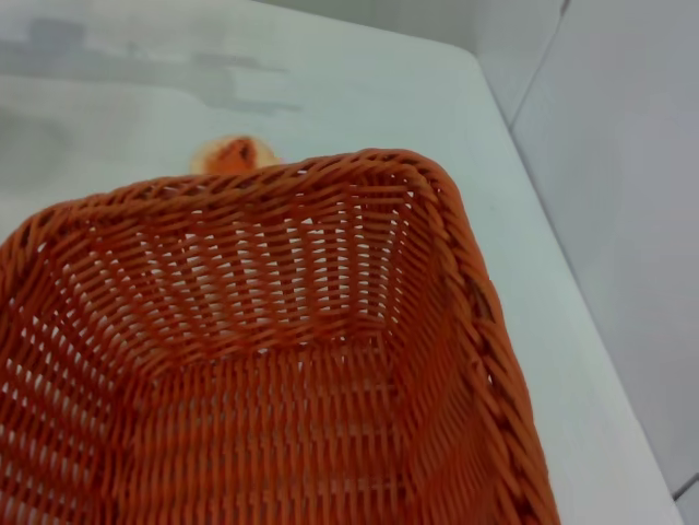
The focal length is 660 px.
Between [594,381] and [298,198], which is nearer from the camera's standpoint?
[298,198]

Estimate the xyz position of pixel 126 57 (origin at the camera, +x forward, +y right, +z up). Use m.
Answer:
(0.595, -0.206, 0.184)

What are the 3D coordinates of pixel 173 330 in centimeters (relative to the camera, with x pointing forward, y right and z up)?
(35.9, -9.9, -3.6)

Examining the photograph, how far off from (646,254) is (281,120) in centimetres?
31.7

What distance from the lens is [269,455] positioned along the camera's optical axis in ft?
1.092

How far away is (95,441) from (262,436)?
0.080 m

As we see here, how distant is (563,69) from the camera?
560mm

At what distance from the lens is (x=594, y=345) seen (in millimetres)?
467

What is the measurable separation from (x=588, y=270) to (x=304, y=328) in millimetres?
234

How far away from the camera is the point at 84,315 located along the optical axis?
0.320 metres

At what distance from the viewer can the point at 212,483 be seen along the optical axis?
32.1 cm

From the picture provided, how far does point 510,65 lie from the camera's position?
2.197 feet

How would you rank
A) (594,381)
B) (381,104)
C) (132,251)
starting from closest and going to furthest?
(132,251), (594,381), (381,104)

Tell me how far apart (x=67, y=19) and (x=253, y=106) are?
20.1 cm

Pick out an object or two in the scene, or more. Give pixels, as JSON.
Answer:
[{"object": "pastry", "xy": [232, 154]}]

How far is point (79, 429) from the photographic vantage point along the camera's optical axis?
12.20 inches

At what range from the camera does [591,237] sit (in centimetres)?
49.6

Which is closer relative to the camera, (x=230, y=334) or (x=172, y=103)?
(x=230, y=334)
